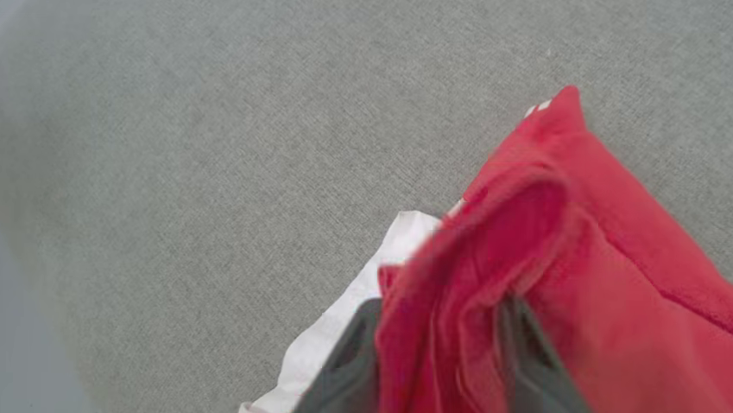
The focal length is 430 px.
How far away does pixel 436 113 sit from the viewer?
0.210 metres

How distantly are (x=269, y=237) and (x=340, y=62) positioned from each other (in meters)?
0.103

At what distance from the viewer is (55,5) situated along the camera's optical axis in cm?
36.2

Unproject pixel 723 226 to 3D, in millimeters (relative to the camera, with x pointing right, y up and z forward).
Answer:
(139, -7, 147)

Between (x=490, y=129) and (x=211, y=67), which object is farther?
(x=211, y=67)

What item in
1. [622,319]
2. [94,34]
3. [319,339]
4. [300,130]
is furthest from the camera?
[94,34]

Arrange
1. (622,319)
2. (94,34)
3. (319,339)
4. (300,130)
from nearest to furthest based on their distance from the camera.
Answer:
1. (622,319)
2. (319,339)
3. (300,130)
4. (94,34)

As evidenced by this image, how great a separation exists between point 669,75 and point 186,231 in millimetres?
252

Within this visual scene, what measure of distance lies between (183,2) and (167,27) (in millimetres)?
21

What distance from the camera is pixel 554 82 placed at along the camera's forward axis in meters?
0.196

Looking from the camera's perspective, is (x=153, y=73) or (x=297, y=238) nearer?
(x=297, y=238)

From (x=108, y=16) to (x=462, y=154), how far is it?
0.924ft

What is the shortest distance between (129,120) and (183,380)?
0.536 feet

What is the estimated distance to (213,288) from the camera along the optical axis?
222 mm

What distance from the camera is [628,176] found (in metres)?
0.161

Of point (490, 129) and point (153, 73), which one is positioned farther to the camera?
point (153, 73)

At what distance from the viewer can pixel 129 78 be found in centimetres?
29.6

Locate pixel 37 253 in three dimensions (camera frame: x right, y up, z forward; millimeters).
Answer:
(-204, -30, 290)

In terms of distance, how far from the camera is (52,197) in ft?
0.971

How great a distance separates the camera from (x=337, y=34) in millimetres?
252

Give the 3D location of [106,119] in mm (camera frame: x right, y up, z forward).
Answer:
(-162, 54, 293)

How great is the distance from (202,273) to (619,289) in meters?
0.194

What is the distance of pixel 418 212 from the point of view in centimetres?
19.0
